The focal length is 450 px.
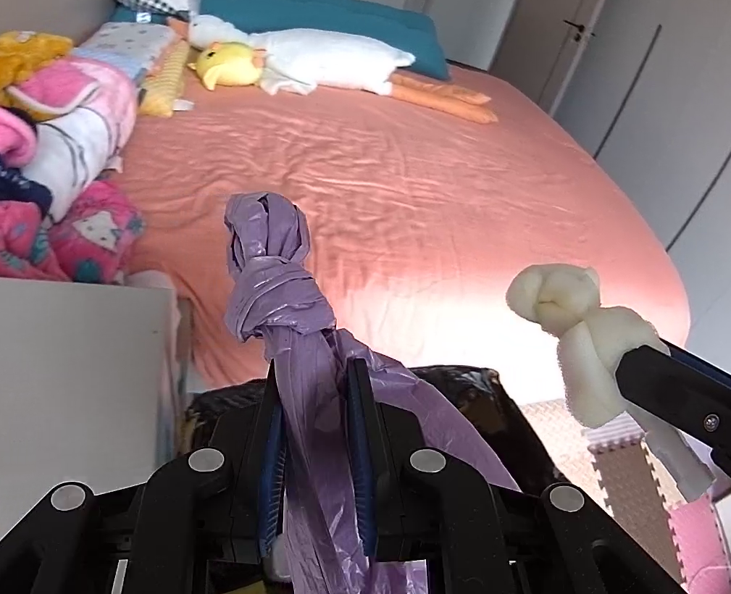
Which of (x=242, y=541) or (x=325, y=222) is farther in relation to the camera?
(x=325, y=222)

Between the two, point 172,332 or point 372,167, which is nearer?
point 172,332

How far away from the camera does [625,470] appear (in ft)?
3.995

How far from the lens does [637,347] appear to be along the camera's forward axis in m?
0.129

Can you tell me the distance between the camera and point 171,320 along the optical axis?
30.0 cm

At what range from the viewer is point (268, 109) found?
1146mm

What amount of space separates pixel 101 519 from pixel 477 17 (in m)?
4.479

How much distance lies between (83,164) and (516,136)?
141.9cm

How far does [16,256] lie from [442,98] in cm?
143.9

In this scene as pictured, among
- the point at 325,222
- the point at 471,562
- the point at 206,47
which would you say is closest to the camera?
the point at 471,562

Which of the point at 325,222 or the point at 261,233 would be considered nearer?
the point at 261,233

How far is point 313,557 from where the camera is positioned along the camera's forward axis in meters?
0.099

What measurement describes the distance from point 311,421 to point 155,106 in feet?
3.711

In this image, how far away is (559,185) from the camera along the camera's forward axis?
1.325m

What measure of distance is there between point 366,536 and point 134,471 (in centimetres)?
20.5

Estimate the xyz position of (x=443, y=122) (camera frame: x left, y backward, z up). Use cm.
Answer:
(-26.8, -140.1, 57.8)

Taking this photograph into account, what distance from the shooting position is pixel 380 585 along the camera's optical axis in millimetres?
104

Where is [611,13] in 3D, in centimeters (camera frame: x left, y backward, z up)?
(-149.3, -193.6, 161.2)

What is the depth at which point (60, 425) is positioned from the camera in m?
0.216

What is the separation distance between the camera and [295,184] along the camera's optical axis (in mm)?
941

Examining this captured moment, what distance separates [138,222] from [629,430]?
1.621 meters

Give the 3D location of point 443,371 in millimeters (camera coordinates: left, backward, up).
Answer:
(-79, -446, -76)

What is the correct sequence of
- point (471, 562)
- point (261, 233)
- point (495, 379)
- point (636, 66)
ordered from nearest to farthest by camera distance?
1. point (471, 562)
2. point (261, 233)
3. point (495, 379)
4. point (636, 66)
